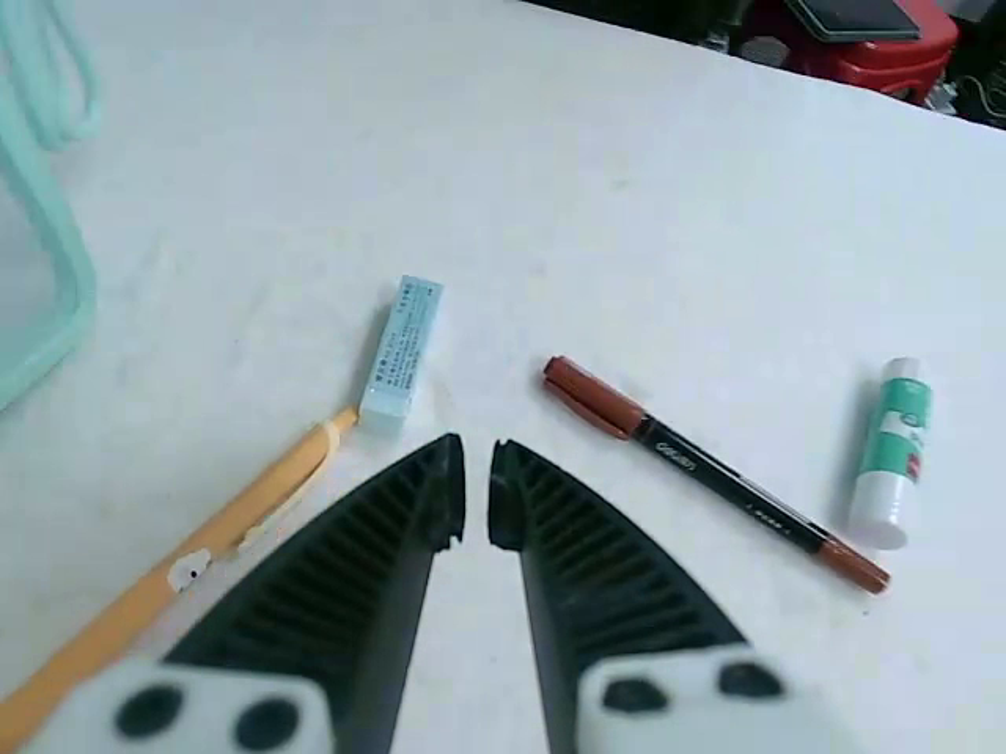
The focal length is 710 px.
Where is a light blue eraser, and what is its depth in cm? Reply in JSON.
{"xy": [396, 355], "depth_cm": 26.1}
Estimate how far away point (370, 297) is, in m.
0.288
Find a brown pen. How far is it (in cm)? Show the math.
Position in the image: (708, 473)
Endpoints: (544, 369), (887, 585)
Size in the image = sqrt((887 - 544)^2 + (585 - 369)^2) = 405 px
Actual size: about 14.3 cm
Depth = focal length * actual size / size in the image = 710 * 14.3 / 405 = 25.1 cm
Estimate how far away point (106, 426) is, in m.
0.240
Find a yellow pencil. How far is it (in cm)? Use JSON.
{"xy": [190, 567], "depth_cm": 21.4}
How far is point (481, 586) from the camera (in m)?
0.235
